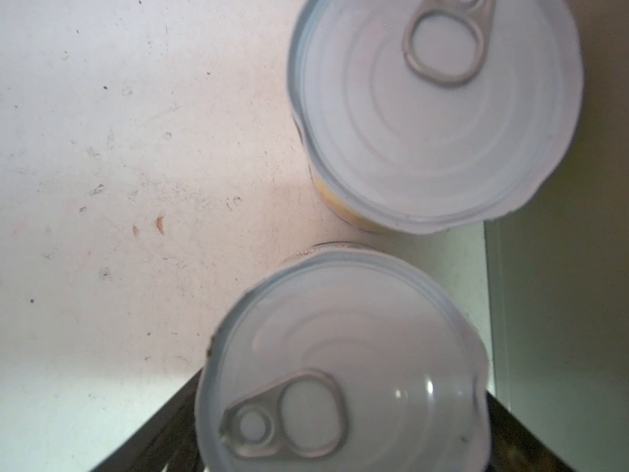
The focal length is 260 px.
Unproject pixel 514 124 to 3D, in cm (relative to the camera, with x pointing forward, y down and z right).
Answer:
(6.4, -2.7, 5.1)

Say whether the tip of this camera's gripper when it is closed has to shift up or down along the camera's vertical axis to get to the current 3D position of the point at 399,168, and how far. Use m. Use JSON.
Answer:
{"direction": "up", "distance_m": 0.066}

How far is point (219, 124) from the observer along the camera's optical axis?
13.2 centimetres

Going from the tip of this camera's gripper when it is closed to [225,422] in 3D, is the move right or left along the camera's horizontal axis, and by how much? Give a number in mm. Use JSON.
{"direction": "left", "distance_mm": 25}

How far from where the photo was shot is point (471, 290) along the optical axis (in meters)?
0.12

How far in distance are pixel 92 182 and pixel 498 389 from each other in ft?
0.70

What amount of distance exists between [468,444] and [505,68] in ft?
0.29

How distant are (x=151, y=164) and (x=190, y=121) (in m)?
0.03

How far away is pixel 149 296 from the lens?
0.13m

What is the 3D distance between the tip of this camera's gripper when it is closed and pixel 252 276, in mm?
59

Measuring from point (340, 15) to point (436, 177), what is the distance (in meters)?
0.05

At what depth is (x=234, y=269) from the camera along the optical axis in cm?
13.1

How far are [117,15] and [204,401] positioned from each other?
0.17 m

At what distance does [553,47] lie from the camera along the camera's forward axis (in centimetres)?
6.2

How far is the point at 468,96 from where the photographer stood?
6.5 cm

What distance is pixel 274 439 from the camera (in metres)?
0.07

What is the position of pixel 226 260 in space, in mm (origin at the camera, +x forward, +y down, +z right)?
(132, 11, -42)

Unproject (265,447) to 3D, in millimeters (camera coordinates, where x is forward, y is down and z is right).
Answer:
(65, 48, -12)

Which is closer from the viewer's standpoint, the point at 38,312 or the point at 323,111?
the point at 323,111

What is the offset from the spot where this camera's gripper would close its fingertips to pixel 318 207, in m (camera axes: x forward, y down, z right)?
(0.034, -0.063, -0.002)

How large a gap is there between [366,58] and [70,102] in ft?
0.50

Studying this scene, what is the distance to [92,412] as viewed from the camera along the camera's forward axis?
0.14 metres

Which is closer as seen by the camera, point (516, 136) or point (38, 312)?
point (516, 136)

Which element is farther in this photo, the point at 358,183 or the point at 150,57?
the point at 150,57

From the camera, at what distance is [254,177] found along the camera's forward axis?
13.1cm
